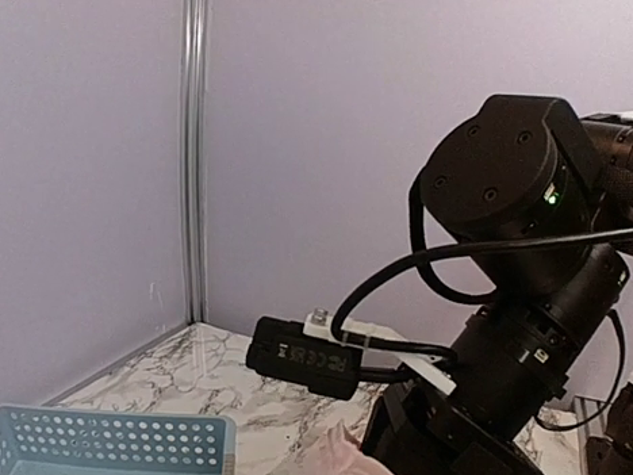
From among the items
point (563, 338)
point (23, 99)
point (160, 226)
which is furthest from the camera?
point (160, 226)

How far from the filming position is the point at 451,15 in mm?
603

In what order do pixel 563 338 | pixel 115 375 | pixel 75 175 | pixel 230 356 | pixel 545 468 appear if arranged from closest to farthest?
pixel 563 338 → pixel 545 468 → pixel 75 175 → pixel 115 375 → pixel 230 356

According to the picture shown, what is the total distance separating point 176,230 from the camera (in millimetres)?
836

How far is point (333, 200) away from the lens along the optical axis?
74.3 cm

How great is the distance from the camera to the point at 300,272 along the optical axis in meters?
0.795

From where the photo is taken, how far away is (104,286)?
0.685 metres

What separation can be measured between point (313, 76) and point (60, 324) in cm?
55.4

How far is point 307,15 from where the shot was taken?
694mm

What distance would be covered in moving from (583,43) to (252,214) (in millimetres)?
611

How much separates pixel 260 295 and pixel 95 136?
1.350 ft

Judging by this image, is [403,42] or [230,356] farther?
[230,356]

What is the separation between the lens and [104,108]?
642 millimetres

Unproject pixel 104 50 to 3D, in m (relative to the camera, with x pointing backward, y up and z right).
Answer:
(-0.617, 0.294, -0.322)

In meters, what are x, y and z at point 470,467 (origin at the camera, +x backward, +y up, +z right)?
(-0.164, -0.093, 0.064)

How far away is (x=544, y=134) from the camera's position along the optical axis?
150mm

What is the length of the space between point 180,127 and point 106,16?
25.8 centimetres

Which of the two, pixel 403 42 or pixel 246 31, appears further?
pixel 246 31

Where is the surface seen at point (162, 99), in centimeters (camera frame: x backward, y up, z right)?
(-75.6, 24.7, -26.8)

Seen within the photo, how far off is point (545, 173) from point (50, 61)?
0.636m

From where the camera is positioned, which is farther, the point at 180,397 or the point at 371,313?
the point at 371,313

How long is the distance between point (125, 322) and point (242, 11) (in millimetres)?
584

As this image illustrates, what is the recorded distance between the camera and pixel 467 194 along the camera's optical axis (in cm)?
16.4
